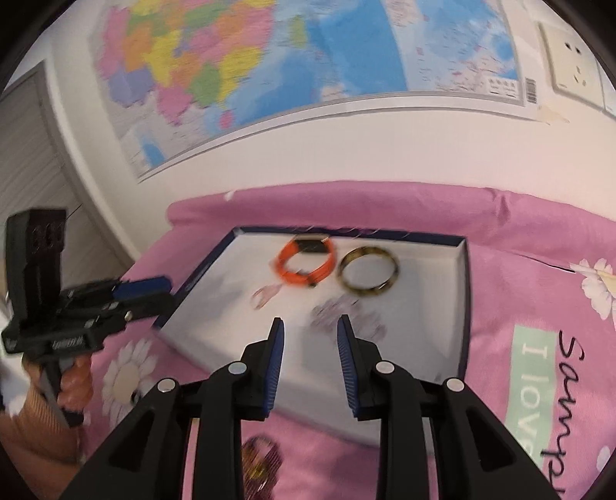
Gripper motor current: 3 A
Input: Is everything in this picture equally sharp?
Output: No, parts of it look soft and blurry, such as the door at the left.
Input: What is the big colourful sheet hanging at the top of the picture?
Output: It is a map, with patches of land in many colours and blue sea.
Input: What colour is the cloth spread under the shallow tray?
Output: Pink with white flowers
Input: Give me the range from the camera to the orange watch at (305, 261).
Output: 10.7 inches
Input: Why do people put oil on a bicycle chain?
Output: Oil reduces friction and wear and helps keep the chain from rusting.
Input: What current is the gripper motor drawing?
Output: The gripper motor is drawing 3 A.
